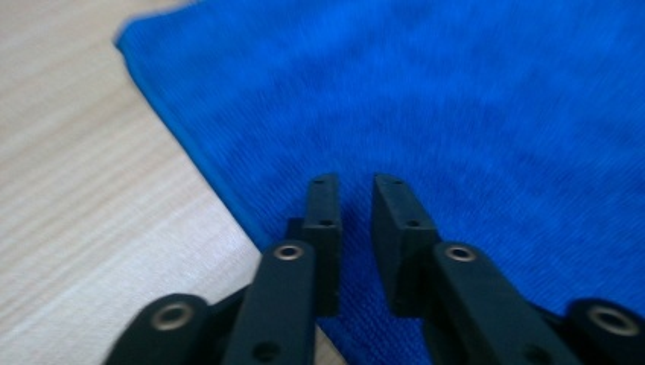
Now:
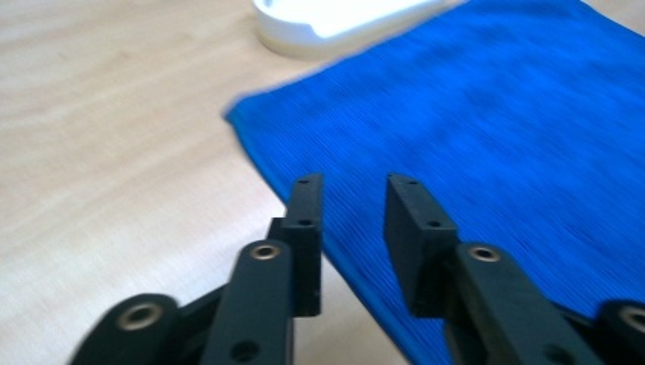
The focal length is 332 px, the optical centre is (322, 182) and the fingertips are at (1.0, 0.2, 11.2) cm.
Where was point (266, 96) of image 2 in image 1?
[164, 20]
